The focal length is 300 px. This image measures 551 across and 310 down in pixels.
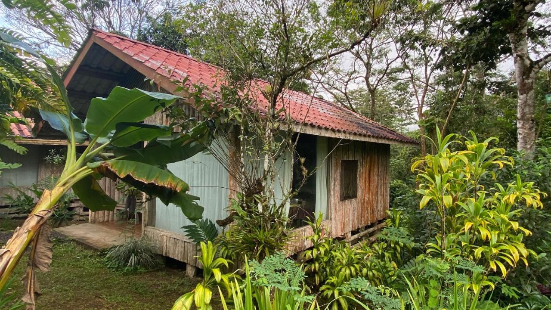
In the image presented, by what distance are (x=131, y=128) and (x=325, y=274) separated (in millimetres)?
3324

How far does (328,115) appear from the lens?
6.55 m

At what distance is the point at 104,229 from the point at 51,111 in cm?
492

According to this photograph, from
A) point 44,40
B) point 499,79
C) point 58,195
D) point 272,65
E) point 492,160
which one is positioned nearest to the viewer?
point 58,195

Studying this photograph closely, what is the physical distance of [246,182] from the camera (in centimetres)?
405

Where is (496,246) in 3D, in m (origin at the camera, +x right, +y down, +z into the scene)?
(2.47, 1.03, 3.37)

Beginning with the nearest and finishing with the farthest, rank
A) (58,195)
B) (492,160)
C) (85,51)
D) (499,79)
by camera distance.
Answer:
1. (58,195)
2. (492,160)
3. (85,51)
4. (499,79)

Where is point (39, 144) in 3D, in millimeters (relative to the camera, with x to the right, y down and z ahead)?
(-6741, -301, 8578)

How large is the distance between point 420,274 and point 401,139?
186 inches

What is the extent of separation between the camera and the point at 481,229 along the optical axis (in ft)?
10.8

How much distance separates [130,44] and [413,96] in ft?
49.3

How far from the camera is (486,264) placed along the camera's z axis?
348 cm

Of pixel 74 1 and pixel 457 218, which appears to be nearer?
pixel 457 218

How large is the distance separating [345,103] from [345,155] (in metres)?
11.6

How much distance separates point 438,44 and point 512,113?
3.01 metres

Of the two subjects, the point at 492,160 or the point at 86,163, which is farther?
the point at 492,160

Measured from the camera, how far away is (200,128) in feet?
11.4

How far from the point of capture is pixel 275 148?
13.0ft

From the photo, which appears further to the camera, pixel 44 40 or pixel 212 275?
pixel 44 40

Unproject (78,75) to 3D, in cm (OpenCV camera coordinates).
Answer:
(-372, -151, 569)

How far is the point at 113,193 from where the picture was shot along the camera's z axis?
8477 millimetres

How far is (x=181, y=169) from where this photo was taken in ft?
17.0

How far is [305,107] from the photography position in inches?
251
